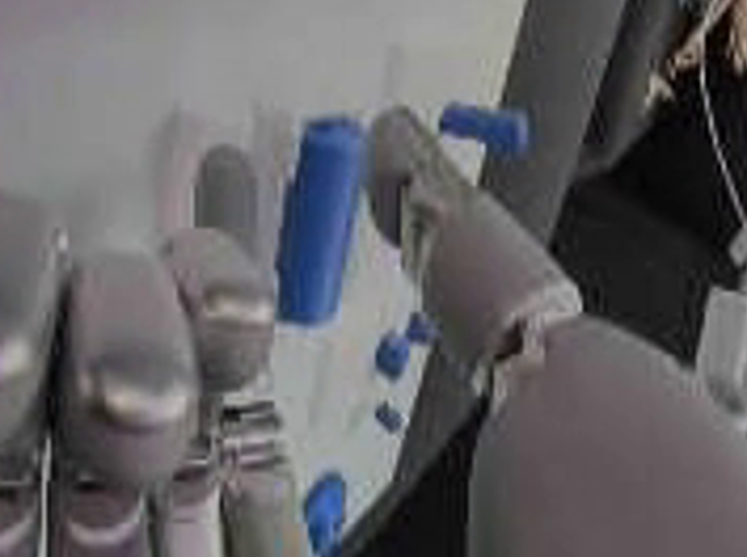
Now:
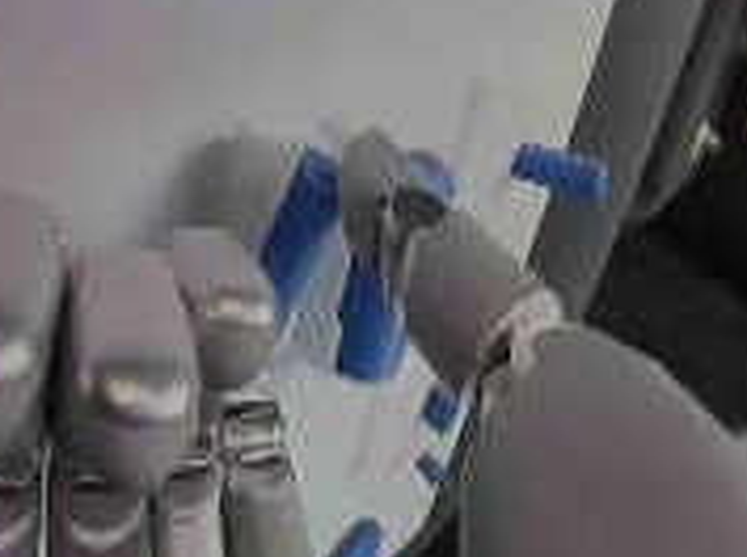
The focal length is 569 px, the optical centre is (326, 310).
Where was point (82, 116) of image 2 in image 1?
[62, 111]
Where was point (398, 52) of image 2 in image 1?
[329, 33]
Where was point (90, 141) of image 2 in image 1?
[70, 132]
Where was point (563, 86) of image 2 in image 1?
[490, 47]
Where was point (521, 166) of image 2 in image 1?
[452, 125]
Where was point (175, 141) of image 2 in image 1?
[139, 126]
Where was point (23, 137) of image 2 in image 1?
[15, 132]
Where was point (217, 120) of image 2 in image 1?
[173, 106]
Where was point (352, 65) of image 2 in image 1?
[287, 48]
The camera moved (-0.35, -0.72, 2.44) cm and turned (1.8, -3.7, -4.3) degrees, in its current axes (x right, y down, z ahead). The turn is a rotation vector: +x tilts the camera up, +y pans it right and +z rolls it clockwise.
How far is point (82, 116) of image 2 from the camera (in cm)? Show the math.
Same point in image 1: (62, 111)
Lens distortion: too large to triangulate
Estimated depth ~ 10.4 cm
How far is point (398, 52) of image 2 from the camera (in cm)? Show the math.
Same point in image 1: (329, 33)
Lens distortion: too large to triangulate
Estimated depth ~ 16.9 cm
